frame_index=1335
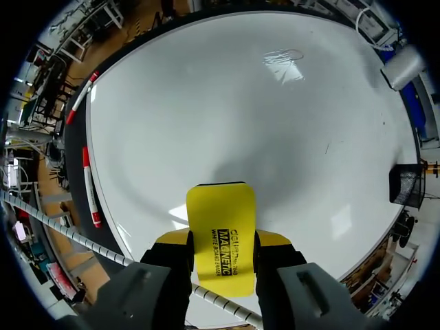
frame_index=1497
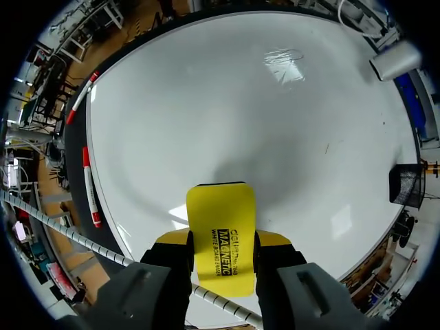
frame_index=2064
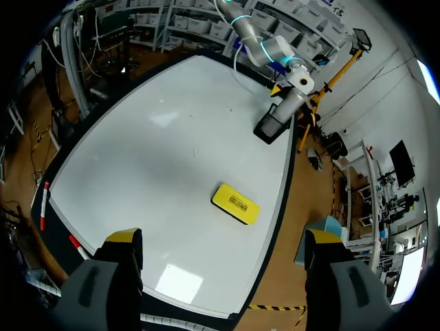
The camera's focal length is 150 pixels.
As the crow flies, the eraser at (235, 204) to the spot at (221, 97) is 37.5 cm.
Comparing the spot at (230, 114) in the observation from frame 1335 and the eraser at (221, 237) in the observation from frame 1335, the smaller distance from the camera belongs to the eraser at (221, 237) in the observation from frame 1335.
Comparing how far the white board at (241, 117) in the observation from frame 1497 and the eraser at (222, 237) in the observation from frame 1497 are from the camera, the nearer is the eraser.
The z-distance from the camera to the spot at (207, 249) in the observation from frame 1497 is 9.1 cm.
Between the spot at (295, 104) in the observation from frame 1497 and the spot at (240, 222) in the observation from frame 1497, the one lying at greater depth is the spot at (295, 104) in the observation from frame 1497.
